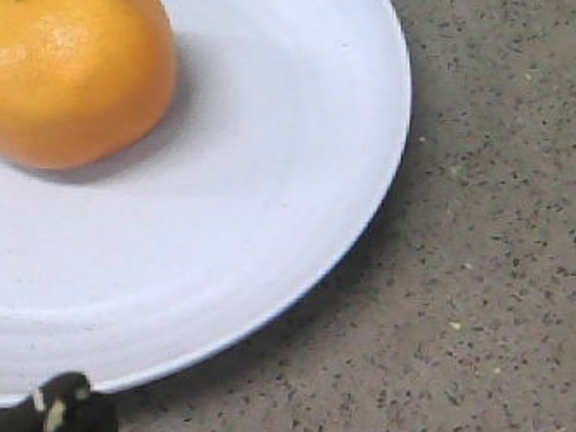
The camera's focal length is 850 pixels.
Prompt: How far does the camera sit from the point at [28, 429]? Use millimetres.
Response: Approximately 99 millimetres.

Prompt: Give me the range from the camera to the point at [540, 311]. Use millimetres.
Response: 268 millimetres, roughly.

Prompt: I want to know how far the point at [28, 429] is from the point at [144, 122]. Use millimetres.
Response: approx 195 millimetres

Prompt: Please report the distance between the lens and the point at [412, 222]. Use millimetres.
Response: That's 287 millimetres.

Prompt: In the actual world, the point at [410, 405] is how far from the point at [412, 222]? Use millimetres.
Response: It's about 64 millimetres.

